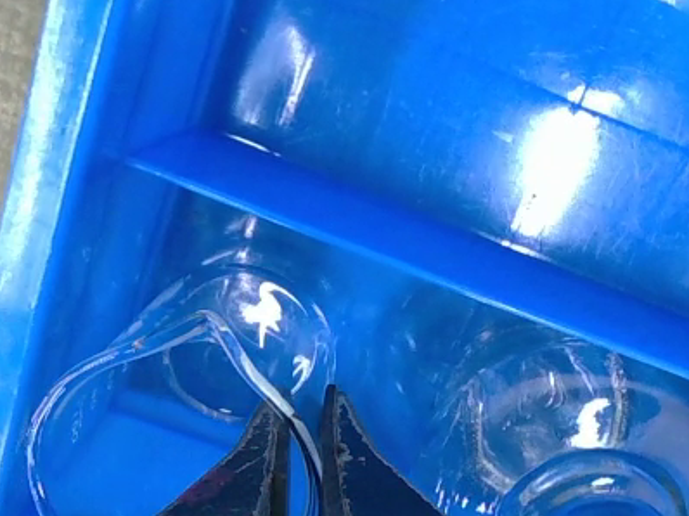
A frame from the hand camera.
1. Camera distance of point column 386, row 109?
18.1 centimeters
2. Between point column 89, row 511 and point column 386, row 135, how much farther out is the latter?
2.9 centimeters
3. What distance separates point column 665, row 191 from the camera?
18.5 centimeters
4. Please report the distance between the lens and point column 265, row 194.
14.2 centimeters
5. How far does point column 386, row 135 sit from point column 217, row 243?
5.5 centimeters
6. What's the z-distance of point column 217, row 243 from the camera?
19.0 centimeters
7. If you stretched a string from point column 386, row 109 straight to point column 89, row 511, how long would it be?
12.4 centimeters
8. Measure point column 426, row 454 to point column 665, row 191, straight line.
9.8 centimeters
